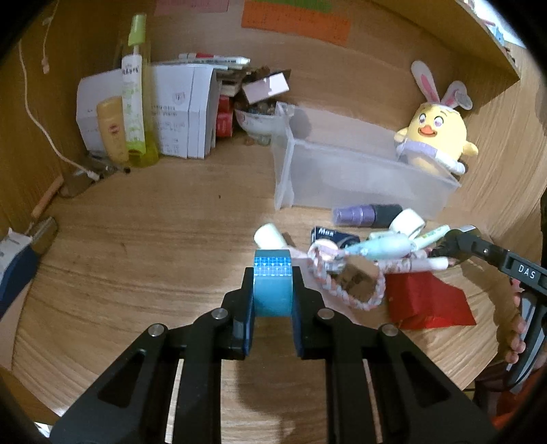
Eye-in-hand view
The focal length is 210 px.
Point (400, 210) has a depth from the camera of 211mm.
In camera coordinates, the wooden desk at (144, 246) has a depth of 160mm.
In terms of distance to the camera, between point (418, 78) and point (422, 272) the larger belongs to point (418, 78).
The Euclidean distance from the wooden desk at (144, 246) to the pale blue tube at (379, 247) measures 205mm.
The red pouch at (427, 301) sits 128mm from the camera.
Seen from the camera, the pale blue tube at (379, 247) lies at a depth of 162mm.
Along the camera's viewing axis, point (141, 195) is 207mm out.
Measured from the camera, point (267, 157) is 307mm away.
